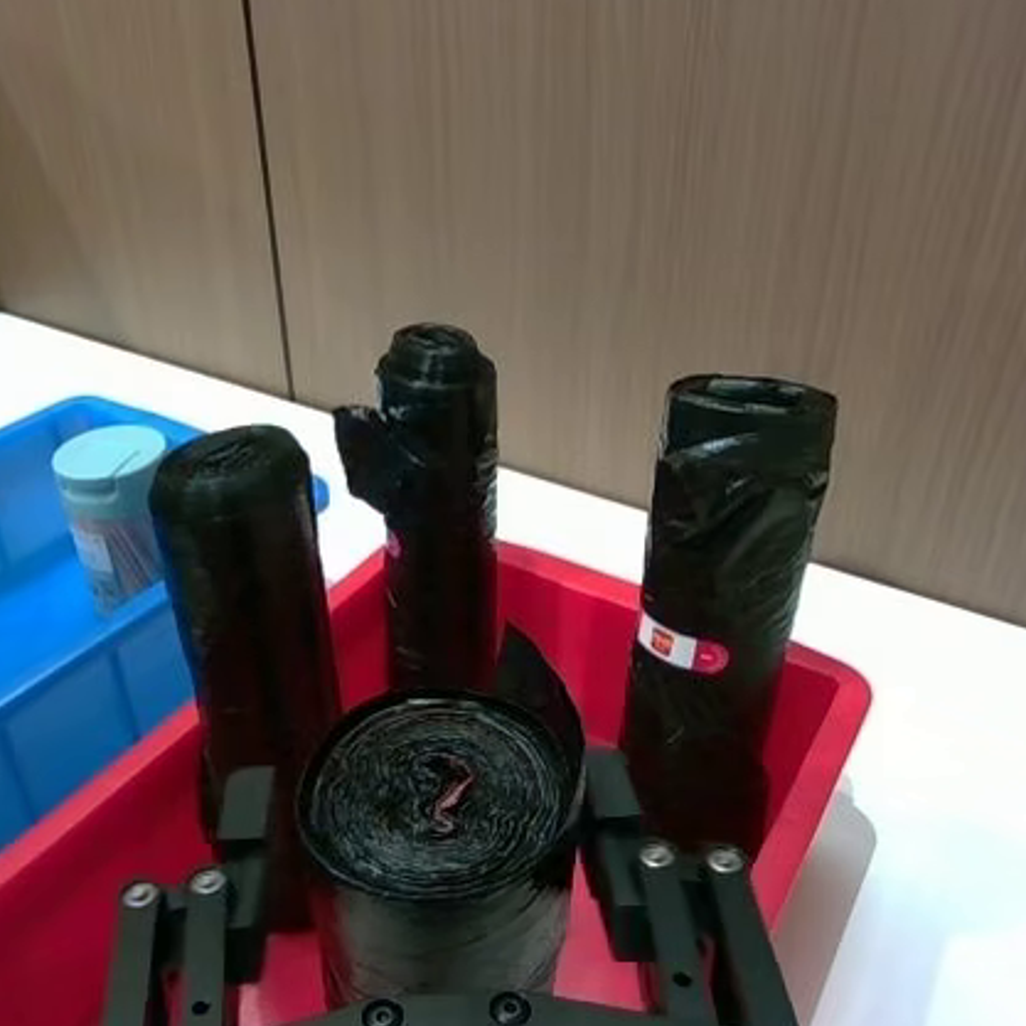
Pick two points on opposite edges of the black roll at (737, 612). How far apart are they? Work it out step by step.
Actual span ≈ 4.2 cm
Endpoints: (643, 599), (791, 620)
Span in pixels = √((791 - 643)² + (620 - 599)²) = 149 px
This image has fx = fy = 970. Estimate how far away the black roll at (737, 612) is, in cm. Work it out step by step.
Depth = focal length · actual span / span in pixels = 970 · 4.2 / 149 = 27.3 cm
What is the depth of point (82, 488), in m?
0.406
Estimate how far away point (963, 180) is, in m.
0.366
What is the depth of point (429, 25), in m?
0.471
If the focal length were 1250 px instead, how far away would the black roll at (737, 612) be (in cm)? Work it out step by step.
Depth = focal length · actual span / span in pixels = 1250 · 4.2 / 149 = 35.2 cm
